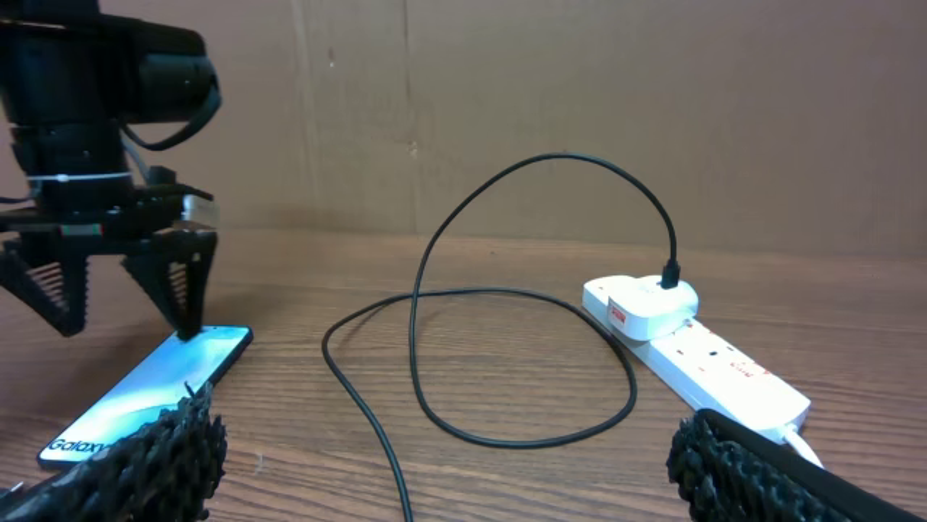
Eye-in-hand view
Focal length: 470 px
Prompt: What is the remaining forward travel for the fingers to reach the white power strip at pixel (716, 377)? Use millimeters. Reply in plain English.
Response: Along the tool axis, the white power strip at pixel (716, 377) sits beyond the tool tip by 196 mm.

Prompt: What is the remaining forward travel for the fingers to reach the phone at pixel (189, 363)? Use millimeters. Reply in plain English.
Response: Along the tool axis, the phone at pixel (189, 363) sits beyond the tool tip by 246 mm.

Prompt: how much left or right till im lined up with the phone at pixel (189, 363)
Use millimeters. Reply in plain English.
Response: For the fingers to line up with the phone at pixel (189, 363), the hand should shift 228 mm to the left.

Prompt: By how much, and which way, is the white power strip at pixel (716, 377) off to the side of the gripper? Use millimeters. Reply in plain English.
Response: The arm's lateral step to align the jaws with the white power strip at pixel (716, 377) is 181 mm to the right.

